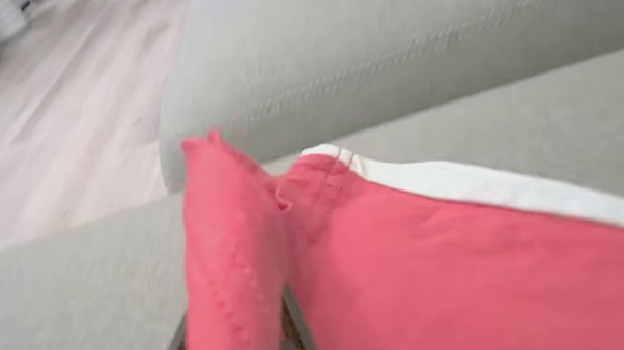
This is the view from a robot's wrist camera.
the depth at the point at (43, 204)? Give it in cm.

122.1 centimetres

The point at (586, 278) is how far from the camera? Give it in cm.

16.5 centimetres

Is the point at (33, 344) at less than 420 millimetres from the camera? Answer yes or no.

Yes

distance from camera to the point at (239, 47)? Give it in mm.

516 millimetres

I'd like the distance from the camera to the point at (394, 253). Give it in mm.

184 millimetres

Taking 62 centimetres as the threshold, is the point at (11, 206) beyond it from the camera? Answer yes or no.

Yes

